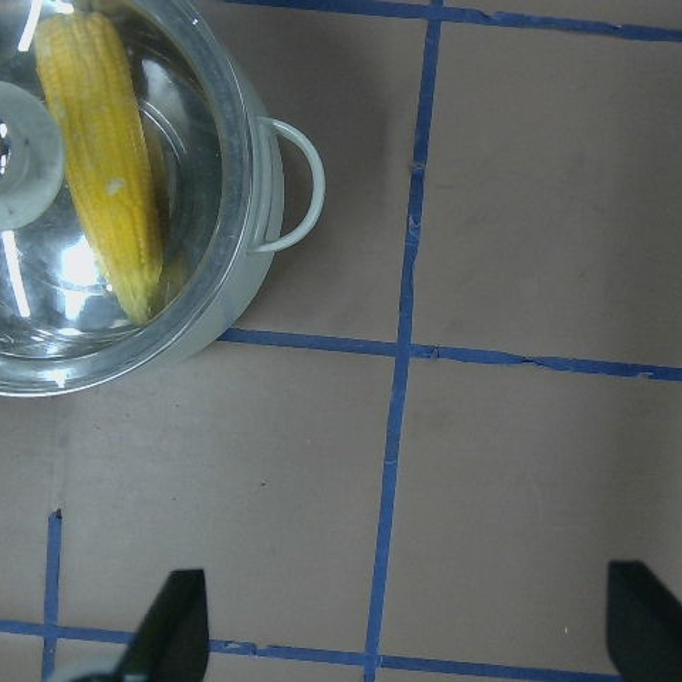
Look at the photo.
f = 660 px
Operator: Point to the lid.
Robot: column 24, row 299
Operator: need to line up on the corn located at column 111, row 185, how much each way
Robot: left: 15.3 centimetres, then up: 12.8 centimetres
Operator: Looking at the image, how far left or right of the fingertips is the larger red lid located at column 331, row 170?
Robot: I don't see the larger red lid anywhere in the frame.
